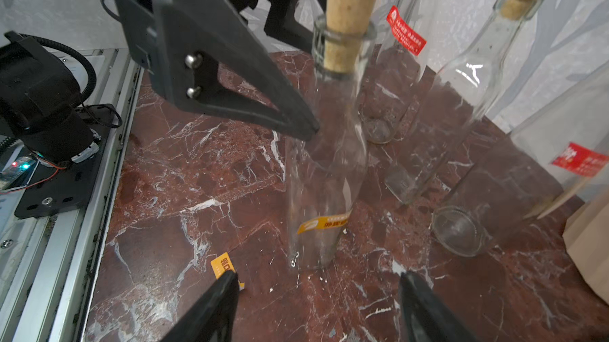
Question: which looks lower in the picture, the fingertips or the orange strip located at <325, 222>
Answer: In the picture, the fingertips appear lower than the orange strip located at <325, 222>.

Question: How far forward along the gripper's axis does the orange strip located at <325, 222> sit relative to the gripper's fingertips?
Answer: 0.075 metres ahead.

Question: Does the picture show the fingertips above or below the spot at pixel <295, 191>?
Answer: The fingertips appear below the spot at pixel <295, 191> in the picture.

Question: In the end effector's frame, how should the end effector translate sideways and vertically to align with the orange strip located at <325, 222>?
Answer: It's 0.005 metres to the right and 0.041 metres down in the gripper's frame.

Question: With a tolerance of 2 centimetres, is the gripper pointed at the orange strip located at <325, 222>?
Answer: no

